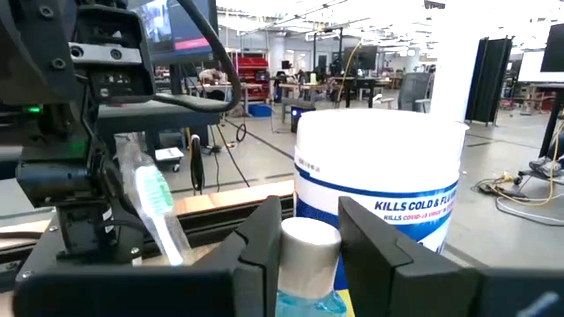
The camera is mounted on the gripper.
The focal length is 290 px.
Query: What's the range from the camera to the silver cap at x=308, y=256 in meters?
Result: around 0.09 m
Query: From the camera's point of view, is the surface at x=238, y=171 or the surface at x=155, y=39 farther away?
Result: the surface at x=238, y=171
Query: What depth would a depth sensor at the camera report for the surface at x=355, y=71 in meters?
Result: around 4.76 m
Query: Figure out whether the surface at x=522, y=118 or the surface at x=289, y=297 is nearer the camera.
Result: the surface at x=289, y=297
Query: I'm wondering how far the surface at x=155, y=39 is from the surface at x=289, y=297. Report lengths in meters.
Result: around 0.89 m
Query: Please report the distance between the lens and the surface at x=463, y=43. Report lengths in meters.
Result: around 5.13 m
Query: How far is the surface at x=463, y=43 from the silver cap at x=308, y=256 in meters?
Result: around 6.39 m
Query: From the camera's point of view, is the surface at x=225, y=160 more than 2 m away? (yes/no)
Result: yes
